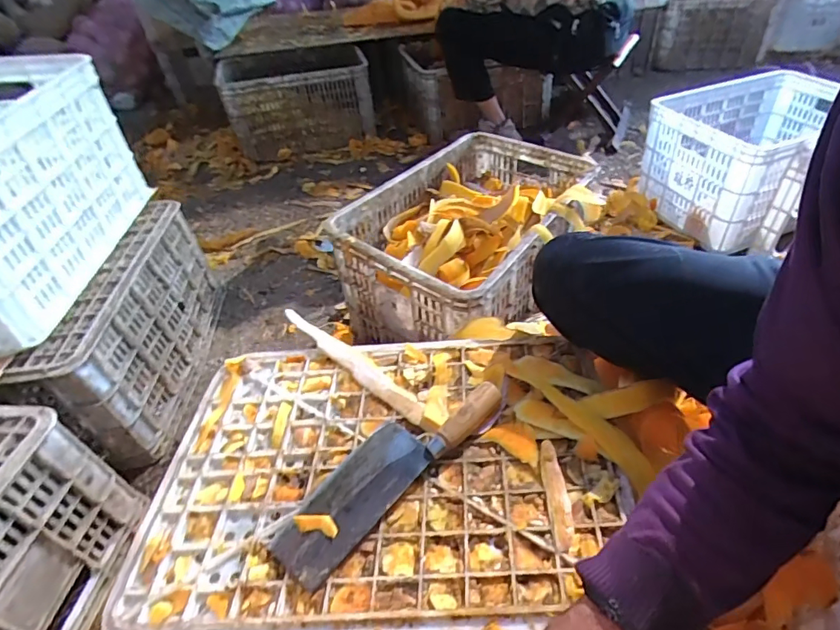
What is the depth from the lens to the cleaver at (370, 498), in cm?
51.8
